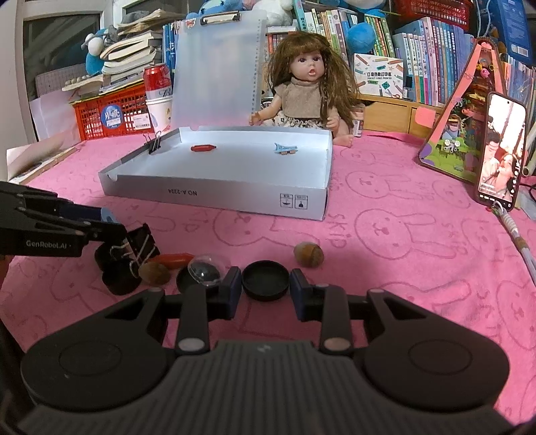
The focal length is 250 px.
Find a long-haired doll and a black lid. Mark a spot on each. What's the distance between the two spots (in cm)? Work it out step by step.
Long-haired doll: pixel (313, 85), depth ≈ 44.0 cm
Black lid: pixel (265, 280), depth ≈ 16.0 cm
Difference in the image plane ≈ 31.1 cm
Depth difference = 44.0 - 16.0 = 28.0 cm
Distance = √(difference in the image plane² + depth difference²) = √(31.1² + 28.0²) = 41.8 cm
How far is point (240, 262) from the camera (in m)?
0.200
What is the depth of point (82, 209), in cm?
20.0
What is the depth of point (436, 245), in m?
0.202
